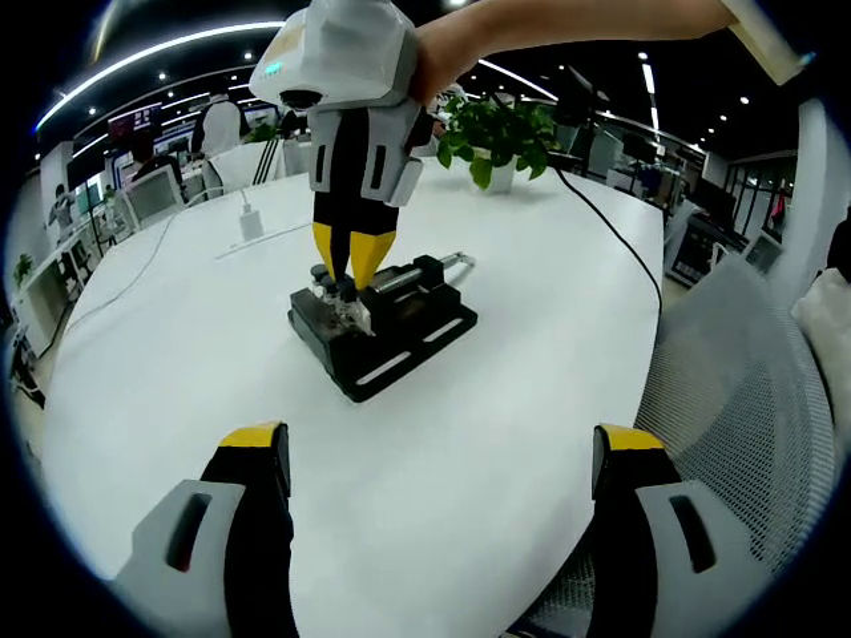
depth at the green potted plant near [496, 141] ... 639 mm
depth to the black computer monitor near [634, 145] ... 3262 mm
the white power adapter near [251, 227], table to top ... 57 mm
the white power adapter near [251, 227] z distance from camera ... 407 mm
